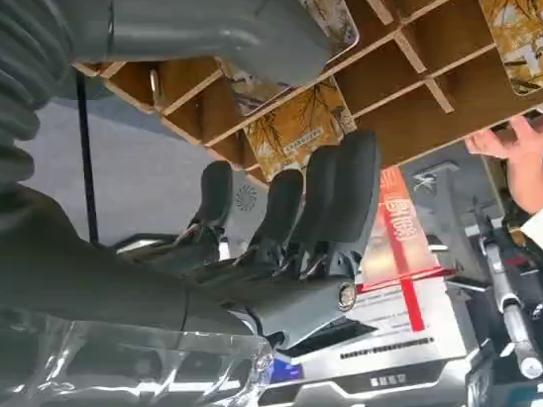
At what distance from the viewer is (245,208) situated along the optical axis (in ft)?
4.689

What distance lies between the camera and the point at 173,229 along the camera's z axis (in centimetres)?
318.2

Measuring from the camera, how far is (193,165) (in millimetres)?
2268

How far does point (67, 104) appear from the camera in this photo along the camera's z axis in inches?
62.27

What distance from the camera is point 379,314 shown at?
5986mm

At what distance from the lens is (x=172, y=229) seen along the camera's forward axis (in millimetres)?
3173

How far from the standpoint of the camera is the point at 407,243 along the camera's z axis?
0.432m

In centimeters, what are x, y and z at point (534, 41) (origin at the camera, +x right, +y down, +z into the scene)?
(11.0, -6.8, 16.6)

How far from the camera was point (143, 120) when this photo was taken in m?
1.781

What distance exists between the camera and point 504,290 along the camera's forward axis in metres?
1.801
